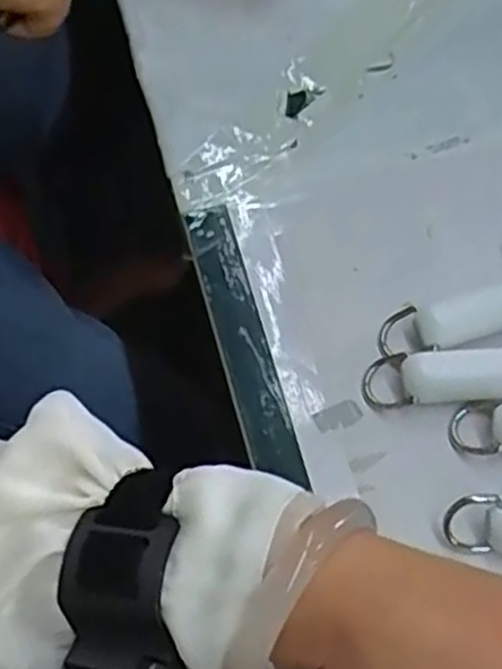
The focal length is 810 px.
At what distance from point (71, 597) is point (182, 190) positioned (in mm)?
274

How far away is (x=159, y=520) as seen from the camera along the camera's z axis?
0.849ft

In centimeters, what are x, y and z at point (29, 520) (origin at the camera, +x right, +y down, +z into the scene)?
(-7.1, 6.0, 26.4)

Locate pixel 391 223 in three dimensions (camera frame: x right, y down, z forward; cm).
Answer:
(8.1, -6.4, 46.2)

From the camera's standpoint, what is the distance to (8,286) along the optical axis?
0.663 metres

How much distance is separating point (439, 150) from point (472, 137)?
2.4cm

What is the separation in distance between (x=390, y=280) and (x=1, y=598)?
268mm

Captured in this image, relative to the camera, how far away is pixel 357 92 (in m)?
0.518

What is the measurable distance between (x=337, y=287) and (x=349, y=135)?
0.113 metres

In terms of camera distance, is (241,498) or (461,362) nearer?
(241,498)

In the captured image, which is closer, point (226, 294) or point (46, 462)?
point (46, 462)

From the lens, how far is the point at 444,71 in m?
0.522

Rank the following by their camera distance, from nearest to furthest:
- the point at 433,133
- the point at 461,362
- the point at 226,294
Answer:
the point at 461,362
the point at 226,294
the point at 433,133

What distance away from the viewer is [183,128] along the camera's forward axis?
0.496 m

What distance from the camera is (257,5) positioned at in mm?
558

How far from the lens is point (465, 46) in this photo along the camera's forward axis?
0.536 metres

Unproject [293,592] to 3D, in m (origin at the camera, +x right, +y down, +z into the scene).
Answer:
(0.012, 0.076, 0.234)

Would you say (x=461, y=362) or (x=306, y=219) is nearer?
(x=461, y=362)

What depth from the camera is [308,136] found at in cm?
49.9

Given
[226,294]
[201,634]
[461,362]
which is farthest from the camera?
[226,294]

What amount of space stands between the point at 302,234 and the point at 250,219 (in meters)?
0.031

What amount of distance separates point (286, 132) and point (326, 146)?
26 mm

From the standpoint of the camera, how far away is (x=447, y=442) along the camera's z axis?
38.9 cm
